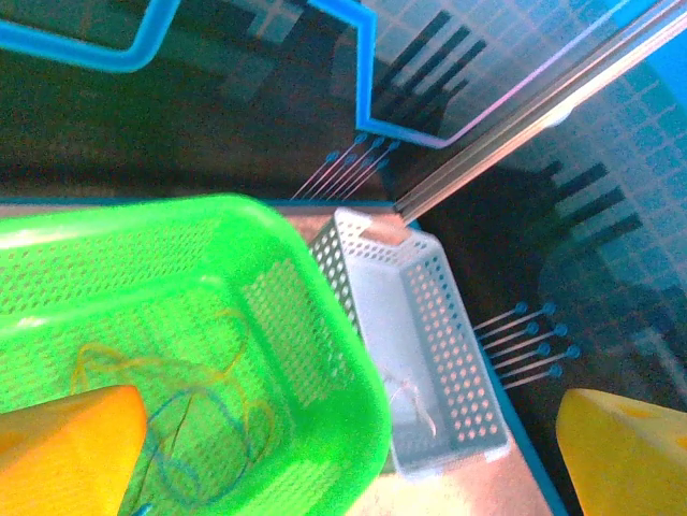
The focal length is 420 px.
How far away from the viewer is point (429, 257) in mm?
622

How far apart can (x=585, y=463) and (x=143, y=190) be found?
0.45 metres

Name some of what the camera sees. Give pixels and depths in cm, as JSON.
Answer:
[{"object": "pale basket", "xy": [456, 323], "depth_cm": 57.4}]

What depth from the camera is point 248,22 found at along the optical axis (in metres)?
0.31

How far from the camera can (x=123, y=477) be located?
0.09 meters

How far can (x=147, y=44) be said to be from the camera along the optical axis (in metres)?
0.29

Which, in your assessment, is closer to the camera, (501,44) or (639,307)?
(501,44)

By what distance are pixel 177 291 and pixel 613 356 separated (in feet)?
1.98

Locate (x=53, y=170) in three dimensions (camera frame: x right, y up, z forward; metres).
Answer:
(-0.248, 0.074, 0.354)

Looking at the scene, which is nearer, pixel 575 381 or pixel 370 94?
pixel 370 94

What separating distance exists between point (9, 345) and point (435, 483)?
0.45 m

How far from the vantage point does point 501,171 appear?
0.69 metres

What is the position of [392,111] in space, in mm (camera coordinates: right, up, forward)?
(59, 176, 502)

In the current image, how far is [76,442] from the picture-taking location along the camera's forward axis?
7.3cm

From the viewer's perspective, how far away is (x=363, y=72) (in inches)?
16.31

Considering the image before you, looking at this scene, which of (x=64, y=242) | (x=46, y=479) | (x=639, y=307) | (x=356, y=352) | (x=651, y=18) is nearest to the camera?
(x=46, y=479)

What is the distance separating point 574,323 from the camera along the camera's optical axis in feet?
2.10

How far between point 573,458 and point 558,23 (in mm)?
533
